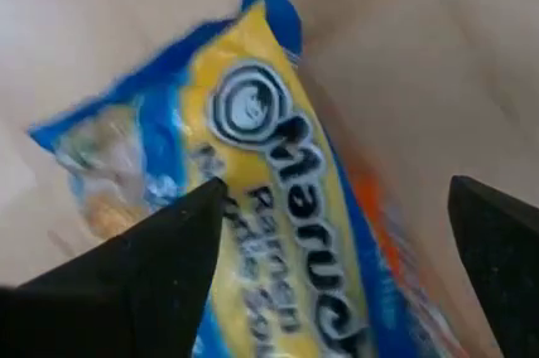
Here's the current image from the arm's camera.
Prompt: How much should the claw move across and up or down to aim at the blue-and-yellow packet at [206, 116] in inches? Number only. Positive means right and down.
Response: (-1.3, -0.9)

